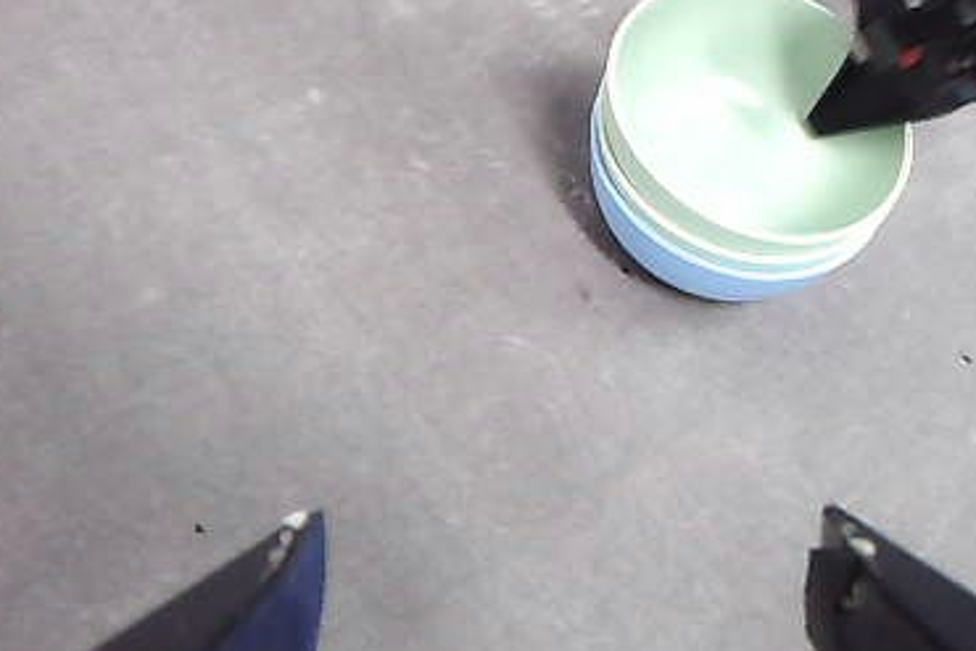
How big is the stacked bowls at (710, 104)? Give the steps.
Real size ≈ 15.2 cm
Edge pixels: (644, 0), (818, 274)
Size in the image = √((818 - 644)² + (274 - 0)²) = 325 px
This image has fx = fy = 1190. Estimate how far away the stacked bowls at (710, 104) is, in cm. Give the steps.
Distance from the camera = focal length × real size / size in the image = 1190 × 15.2 / 325 = 55.7 cm
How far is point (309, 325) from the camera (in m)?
0.51
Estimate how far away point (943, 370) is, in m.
0.57
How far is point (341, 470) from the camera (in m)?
0.48
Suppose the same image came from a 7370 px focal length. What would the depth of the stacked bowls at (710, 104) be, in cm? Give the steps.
Distance from the camera = focal length × real size / size in the image = 7370 × 15.2 / 325 = 344.7 cm
